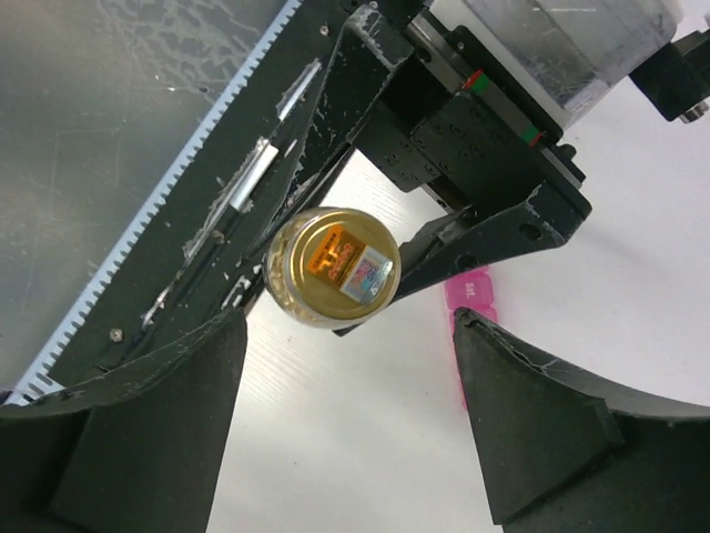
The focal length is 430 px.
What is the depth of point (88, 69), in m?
0.43
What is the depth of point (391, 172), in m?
0.22
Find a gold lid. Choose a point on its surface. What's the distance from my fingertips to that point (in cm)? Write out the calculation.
Where the fingertips would meet: at (349, 317), depth ≈ 14.9 cm
Gold lid: at (344, 263), depth ≈ 14.3 cm
Forward = object depth − fingertip depth = 14.3 − 14.9 = -0.6 cm
Right of the fingertips ≈ -0.2 cm
Down from the fingertips ≈ -1.8 cm
Straight-line distance = √(forward² + right² + down²) = √((-0.6)² + (-0.2)² + (-1.8)²) = 1.9 cm
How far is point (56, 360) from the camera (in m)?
0.39
